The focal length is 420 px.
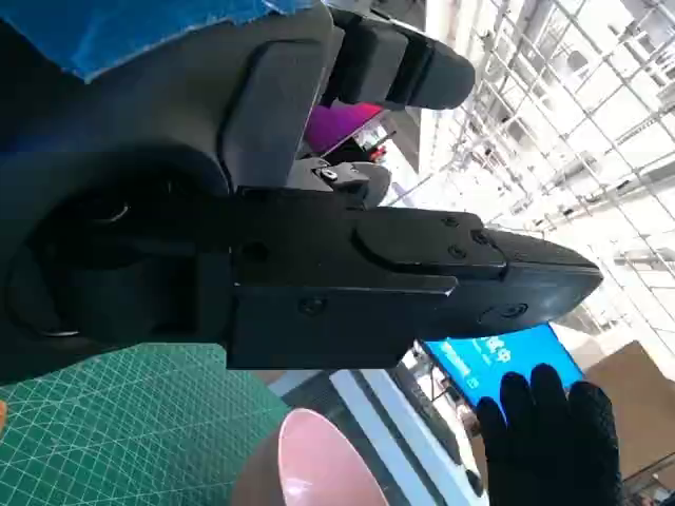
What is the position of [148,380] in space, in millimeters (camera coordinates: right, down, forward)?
(-168, 111, 367)

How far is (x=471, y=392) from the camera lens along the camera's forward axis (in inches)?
46.72

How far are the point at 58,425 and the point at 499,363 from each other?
1.140 m

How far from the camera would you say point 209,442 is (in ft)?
1.274

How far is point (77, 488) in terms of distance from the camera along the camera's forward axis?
25.2 cm

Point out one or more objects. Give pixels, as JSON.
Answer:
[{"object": "bowl", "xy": [317, 464]}, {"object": "glove", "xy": [550, 443]}]

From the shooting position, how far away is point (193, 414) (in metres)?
0.391

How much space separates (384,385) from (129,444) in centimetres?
76.7

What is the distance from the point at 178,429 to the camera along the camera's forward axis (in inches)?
14.26

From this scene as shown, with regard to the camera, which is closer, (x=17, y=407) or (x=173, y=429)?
(x=17, y=407)

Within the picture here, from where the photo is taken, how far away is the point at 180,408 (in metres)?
0.382

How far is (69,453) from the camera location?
0.260 metres

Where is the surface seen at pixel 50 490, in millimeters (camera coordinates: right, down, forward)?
(-165, 136, 237)

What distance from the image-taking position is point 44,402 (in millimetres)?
266

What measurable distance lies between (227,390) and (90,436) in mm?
198

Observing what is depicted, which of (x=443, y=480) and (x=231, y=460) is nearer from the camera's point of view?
(x=231, y=460)

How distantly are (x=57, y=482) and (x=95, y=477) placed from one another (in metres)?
0.026
